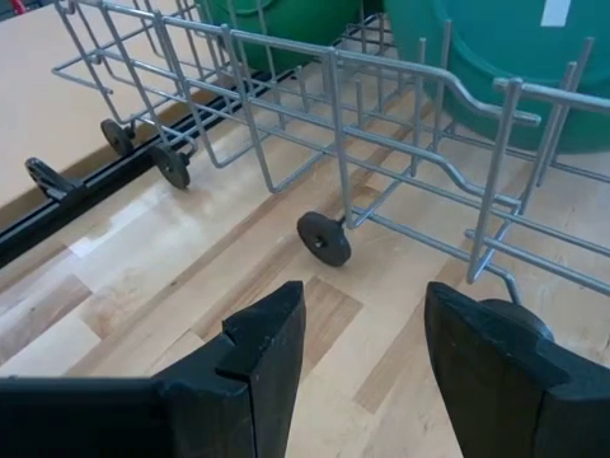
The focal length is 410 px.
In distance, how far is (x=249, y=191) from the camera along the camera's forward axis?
0.373 metres

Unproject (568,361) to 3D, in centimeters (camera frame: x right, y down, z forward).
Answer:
(4.2, 2.1, 6.3)

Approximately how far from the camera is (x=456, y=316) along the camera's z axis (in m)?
0.083

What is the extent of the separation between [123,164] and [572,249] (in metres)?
0.388

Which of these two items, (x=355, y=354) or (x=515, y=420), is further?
(x=355, y=354)

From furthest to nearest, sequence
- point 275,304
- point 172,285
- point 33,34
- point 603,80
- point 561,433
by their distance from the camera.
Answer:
point 33,34 → point 172,285 → point 603,80 → point 275,304 → point 561,433

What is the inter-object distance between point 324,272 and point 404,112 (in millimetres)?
220

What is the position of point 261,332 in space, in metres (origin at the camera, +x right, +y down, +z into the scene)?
(-0.008, 0.019, 0.076)

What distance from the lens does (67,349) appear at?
0.283 metres

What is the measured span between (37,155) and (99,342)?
0.985 ft

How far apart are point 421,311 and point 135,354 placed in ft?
0.619

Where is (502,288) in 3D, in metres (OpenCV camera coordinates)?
(0.129, 0.038, 0.263)

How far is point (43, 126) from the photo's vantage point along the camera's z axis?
1.723 feet

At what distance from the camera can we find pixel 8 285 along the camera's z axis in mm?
335

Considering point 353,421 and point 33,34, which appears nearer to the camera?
point 353,421

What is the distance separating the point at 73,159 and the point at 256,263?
0.922ft

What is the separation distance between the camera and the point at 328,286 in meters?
0.286

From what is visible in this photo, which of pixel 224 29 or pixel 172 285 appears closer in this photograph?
pixel 224 29

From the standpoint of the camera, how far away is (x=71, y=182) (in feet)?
1.246

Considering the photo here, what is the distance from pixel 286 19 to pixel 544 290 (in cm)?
31.5

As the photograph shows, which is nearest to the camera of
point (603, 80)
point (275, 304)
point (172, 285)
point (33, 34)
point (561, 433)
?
point (561, 433)

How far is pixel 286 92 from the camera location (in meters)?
0.456

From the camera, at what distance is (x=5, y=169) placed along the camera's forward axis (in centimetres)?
46.1
